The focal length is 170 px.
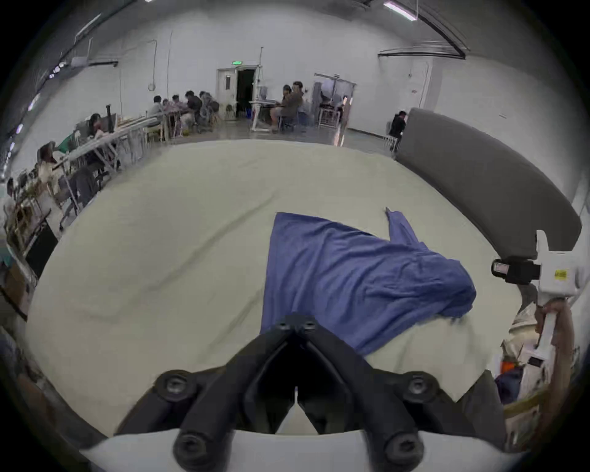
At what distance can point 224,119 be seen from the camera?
5.11m

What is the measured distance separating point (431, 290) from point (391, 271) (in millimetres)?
109

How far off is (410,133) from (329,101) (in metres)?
6.38

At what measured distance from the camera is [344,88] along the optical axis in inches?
199.82

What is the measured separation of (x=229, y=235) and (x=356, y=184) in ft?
1.82

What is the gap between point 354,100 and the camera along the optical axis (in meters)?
5.40

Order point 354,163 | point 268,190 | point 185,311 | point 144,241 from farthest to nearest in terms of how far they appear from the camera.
point 354,163
point 268,190
point 144,241
point 185,311

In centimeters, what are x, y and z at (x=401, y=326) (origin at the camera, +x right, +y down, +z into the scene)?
(20.0, 16.9, 26.2)

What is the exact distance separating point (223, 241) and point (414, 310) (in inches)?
17.08

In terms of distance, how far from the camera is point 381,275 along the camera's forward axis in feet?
1.12

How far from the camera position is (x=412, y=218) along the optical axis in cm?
55.5

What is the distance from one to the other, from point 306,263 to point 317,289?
0.208 feet

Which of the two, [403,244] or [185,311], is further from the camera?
[403,244]

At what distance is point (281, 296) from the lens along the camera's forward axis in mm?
294

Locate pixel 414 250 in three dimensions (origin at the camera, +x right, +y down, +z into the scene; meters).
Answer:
(0.321, 0.037, 0.403)

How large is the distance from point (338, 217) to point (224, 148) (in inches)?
32.00

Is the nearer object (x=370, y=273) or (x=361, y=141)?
(x=370, y=273)

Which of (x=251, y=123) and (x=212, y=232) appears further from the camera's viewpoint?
(x=251, y=123)

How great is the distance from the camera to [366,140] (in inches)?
202.49

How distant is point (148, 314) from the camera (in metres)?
0.22

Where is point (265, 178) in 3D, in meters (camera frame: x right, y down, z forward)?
(-0.111, -0.217, 0.622)

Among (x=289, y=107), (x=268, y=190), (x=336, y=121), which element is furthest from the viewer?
(x=336, y=121)

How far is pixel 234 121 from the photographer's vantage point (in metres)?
4.92
